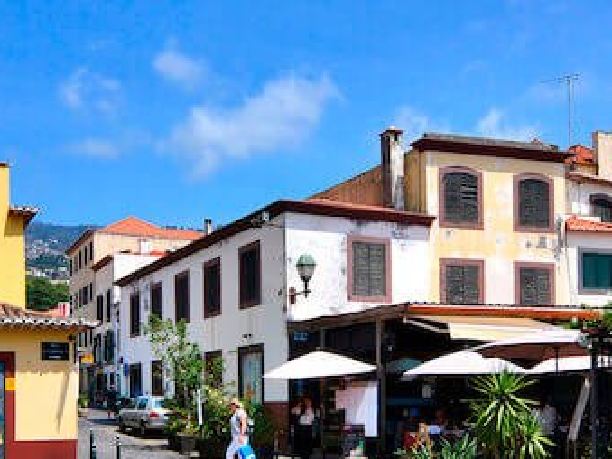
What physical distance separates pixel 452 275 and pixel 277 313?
20.9 feet

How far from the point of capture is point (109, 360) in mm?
49436

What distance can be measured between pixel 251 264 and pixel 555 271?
10.7 m

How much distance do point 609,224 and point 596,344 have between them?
1926 cm

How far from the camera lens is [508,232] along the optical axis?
3106cm

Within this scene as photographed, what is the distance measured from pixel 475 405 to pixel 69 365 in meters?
8.32

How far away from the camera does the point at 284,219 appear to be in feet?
86.3

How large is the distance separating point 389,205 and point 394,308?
9659 millimetres

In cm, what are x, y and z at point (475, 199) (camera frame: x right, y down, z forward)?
(555, -95, 3065)

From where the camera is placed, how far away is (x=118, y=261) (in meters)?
49.7

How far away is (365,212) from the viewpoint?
27.7 metres

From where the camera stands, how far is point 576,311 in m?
26.4

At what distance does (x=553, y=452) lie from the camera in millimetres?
17481

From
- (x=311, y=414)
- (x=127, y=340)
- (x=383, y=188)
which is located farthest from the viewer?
(x=127, y=340)

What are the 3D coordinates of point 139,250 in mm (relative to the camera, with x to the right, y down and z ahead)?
(-10523, 1324, 55877)

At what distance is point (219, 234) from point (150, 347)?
862cm

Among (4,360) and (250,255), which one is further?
(250,255)

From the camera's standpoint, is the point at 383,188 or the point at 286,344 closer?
the point at 286,344

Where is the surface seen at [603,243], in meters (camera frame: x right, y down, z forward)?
(10.35, 0.53, 32.83)

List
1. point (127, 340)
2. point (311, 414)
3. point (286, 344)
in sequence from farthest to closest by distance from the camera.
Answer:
point (127, 340)
point (286, 344)
point (311, 414)

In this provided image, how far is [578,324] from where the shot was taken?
16.0m

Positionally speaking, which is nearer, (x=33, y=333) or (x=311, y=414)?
(x=33, y=333)

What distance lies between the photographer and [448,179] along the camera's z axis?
30181 mm
